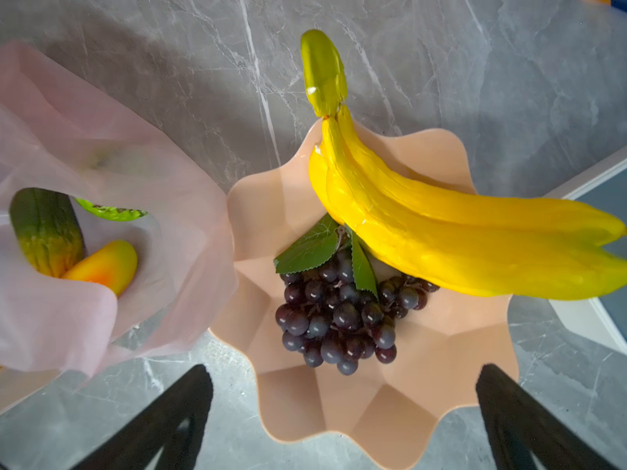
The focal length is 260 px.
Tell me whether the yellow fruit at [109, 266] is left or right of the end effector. Left
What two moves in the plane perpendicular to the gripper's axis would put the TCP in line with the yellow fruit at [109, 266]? Left: 24.1 centimeters, down: 6.1 centimeters
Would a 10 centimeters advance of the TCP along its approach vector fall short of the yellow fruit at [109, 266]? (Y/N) Y
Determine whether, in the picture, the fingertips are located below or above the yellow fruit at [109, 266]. Below
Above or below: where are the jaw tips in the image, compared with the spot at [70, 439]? Above
